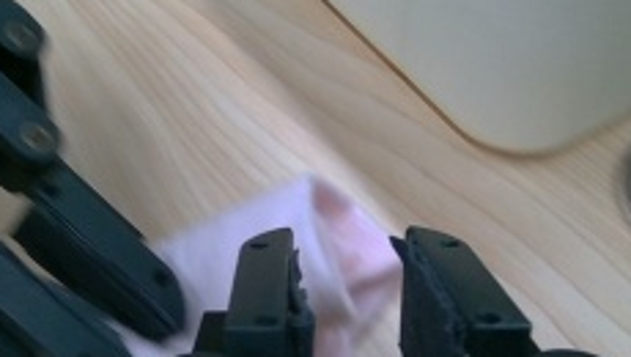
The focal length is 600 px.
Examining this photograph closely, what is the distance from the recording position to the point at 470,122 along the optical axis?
7.60 inches

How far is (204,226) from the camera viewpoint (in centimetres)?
17.0

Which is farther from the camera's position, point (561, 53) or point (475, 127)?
point (475, 127)

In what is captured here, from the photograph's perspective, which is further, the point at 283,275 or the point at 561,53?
the point at 561,53

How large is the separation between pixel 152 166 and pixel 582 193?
0.14 meters

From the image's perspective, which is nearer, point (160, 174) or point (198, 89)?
point (160, 174)

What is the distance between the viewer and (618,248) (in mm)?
172

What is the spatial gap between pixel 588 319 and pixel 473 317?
10.7 cm

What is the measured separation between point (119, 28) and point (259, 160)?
0.09m

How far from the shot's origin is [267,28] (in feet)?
0.78

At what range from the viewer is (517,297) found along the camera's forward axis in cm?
16.1

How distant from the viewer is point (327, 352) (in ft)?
0.48

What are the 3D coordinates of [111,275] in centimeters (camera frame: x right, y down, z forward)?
(-4.1, 2.0, 11.8)

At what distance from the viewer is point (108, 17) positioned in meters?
0.24

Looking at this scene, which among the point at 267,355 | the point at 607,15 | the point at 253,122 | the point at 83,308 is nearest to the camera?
the point at 267,355

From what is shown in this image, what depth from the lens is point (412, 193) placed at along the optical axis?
0.606ft

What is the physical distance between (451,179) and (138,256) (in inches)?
4.11

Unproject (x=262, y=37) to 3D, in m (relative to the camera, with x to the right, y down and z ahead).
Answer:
(-0.021, -0.054, 0.234)

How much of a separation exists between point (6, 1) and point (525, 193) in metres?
0.15

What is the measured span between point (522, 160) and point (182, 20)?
5.49 inches

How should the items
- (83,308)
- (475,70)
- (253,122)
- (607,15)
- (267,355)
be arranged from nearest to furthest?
1. (267,355)
2. (83,308)
3. (607,15)
4. (475,70)
5. (253,122)

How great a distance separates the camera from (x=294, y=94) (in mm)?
213

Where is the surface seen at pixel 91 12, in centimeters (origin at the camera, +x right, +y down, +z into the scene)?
(-9.0, -6.6, 24.4)
